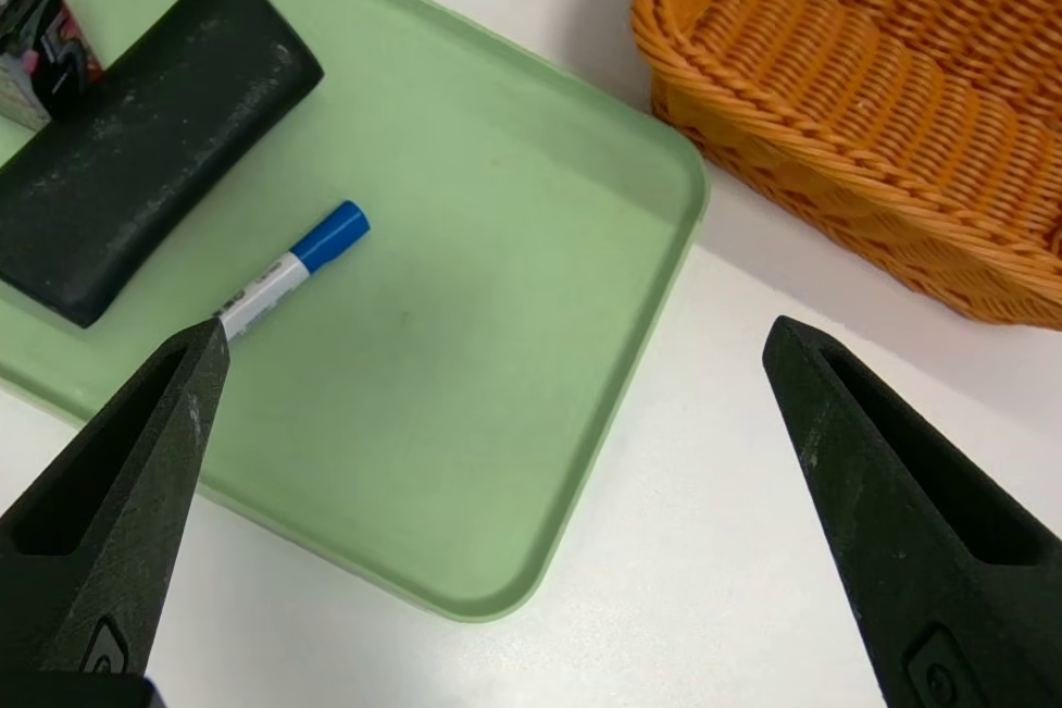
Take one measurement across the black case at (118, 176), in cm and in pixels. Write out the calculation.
Real size ~ 16.6 cm
Opposite edges: (7, 281), (284, 21)
Apparent size = sqrt((284 - 7)**2 + (281 - 21)**2) = 380 px
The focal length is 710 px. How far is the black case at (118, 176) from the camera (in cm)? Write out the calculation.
Depth = focal length * real size / apparent size = 710 * 16.6 / 380 = 31.0 cm
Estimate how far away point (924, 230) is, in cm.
29.2
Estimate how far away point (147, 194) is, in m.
0.30
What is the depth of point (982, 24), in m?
0.38
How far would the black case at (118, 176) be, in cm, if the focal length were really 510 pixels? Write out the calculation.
Depth = focal length * real size / apparent size = 510 * 16.6 / 380 = 22.3 cm
